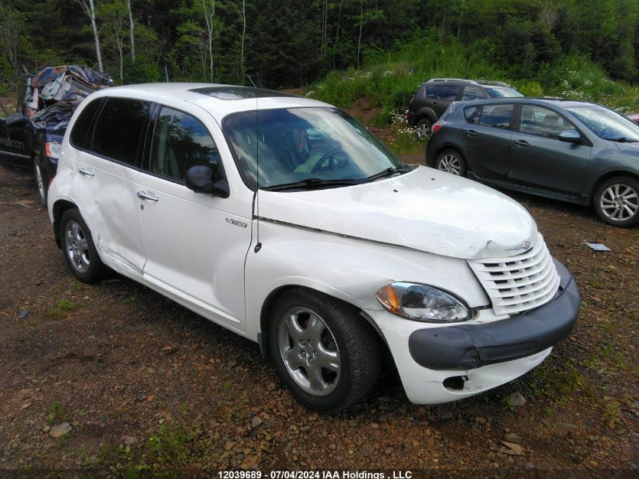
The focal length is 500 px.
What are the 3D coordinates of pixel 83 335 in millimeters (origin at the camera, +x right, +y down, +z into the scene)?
(-1829, 745, 3915)

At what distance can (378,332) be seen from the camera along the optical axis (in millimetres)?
2641

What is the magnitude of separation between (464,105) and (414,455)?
7217 millimetres

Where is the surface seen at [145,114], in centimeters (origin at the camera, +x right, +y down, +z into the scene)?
(-137, -98, 396)

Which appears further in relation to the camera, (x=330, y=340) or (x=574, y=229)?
(x=574, y=229)

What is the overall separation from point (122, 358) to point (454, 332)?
7.80ft

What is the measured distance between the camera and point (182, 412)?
9.89 ft

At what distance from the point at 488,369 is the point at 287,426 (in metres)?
1.17

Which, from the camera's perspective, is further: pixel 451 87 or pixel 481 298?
pixel 451 87

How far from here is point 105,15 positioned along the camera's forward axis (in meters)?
26.2

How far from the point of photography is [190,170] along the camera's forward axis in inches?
125

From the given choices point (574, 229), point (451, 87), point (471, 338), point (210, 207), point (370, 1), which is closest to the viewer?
point (471, 338)

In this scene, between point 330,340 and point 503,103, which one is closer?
point 330,340

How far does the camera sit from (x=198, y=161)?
3.48m

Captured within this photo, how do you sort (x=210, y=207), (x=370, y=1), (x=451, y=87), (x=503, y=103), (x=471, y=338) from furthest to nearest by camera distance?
(x=370, y=1)
(x=451, y=87)
(x=503, y=103)
(x=210, y=207)
(x=471, y=338)

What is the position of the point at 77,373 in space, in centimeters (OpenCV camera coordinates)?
(-163, 91, 341)

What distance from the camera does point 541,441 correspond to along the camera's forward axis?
277 cm

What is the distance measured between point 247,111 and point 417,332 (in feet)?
6.53

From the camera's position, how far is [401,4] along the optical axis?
147 feet

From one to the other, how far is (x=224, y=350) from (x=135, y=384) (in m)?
0.66

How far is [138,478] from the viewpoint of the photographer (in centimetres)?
252

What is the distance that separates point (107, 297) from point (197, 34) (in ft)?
98.9

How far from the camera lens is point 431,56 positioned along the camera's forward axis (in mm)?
24922
